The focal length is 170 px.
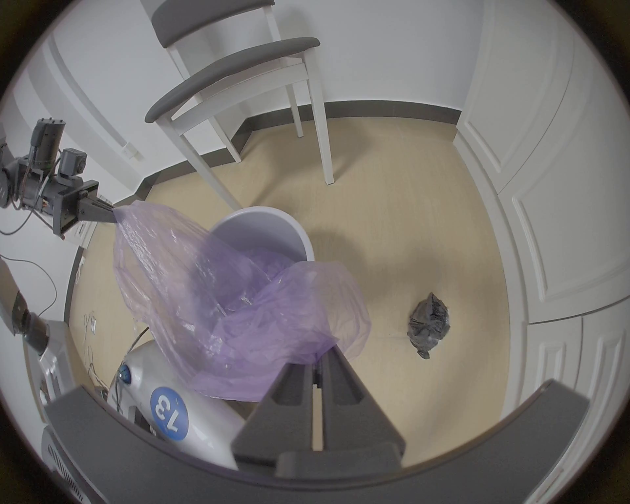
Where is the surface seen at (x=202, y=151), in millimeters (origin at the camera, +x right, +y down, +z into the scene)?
(-558, -503, 673)

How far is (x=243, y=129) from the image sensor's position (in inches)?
29.83

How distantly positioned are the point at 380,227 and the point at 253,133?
2.961 ft

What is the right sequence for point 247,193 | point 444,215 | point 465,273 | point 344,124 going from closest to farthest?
1. point 465,273
2. point 444,215
3. point 247,193
4. point 344,124

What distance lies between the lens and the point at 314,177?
0.606 meters

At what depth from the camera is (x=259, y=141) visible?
781 millimetres

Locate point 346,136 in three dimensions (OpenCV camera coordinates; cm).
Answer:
(14.7, -52.6, 67.9)

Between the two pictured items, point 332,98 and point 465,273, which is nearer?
point 465,273

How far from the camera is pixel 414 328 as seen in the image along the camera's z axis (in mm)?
288

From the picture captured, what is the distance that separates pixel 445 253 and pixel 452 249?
0.096 ft

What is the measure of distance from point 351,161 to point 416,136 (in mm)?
381

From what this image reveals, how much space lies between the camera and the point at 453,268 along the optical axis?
1.322ft

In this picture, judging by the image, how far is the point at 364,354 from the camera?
1.216 ft

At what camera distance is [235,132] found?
2.305 ft

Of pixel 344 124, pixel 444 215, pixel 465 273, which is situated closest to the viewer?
pixel 465 273

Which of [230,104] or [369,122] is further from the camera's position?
[369,122]

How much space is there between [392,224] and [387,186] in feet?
0.507

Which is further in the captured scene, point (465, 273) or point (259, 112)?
point (259, 112)

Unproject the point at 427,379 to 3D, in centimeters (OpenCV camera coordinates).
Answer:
(28.3, 32.0, 31.4)

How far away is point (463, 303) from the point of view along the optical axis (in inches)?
14.30

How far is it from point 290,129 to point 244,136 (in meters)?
0.254

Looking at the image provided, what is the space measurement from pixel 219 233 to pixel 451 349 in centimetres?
60.6

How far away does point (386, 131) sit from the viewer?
0.662 m
